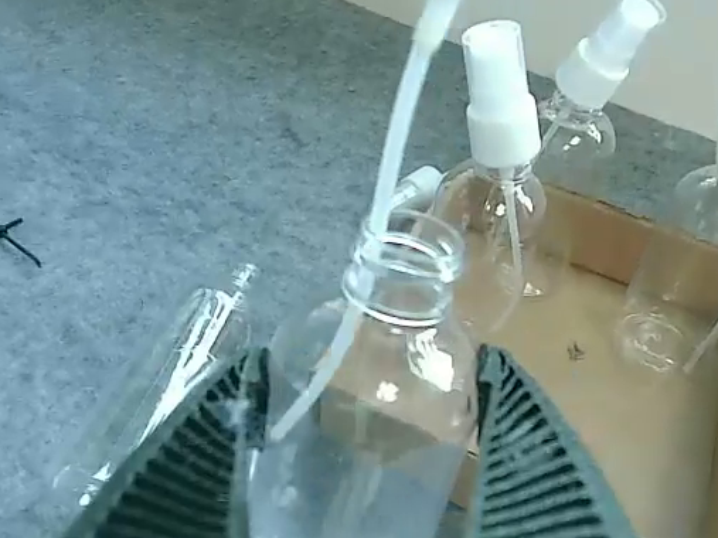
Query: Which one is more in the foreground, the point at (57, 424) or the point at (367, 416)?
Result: the point at (367, 416)
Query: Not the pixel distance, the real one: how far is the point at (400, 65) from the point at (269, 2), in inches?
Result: 5.6 inches
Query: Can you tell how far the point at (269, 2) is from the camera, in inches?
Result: 20.8 inches
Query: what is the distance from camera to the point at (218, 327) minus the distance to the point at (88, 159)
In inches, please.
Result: -3.1 inches
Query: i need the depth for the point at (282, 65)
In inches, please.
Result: 17.9 inches
